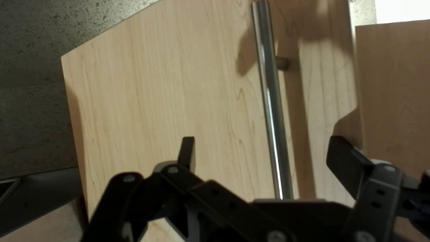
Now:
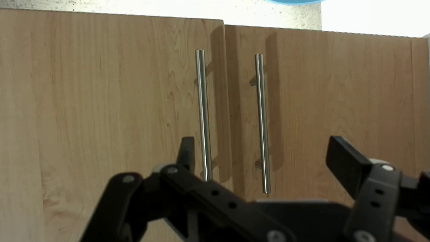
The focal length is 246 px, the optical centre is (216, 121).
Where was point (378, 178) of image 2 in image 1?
on the gripper
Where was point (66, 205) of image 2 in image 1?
hidden
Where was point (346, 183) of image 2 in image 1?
on the gripper
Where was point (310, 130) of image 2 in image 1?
[377, 113]
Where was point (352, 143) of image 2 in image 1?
[417, 121]
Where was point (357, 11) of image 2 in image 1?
out of view
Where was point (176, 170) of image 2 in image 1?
on the gripper
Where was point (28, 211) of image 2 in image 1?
hidden
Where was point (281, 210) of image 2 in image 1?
on the gripper
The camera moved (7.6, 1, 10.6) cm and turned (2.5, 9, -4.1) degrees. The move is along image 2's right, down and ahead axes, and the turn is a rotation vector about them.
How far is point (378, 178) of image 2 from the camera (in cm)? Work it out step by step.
Match in image 1: it moves with the camera, so can't triangulate
Depth by eye: about 10.9 cm
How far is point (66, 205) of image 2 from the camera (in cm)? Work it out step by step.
Match in image 1: hidden, so can't triangulate
Depth by eye: about 30.1 cm
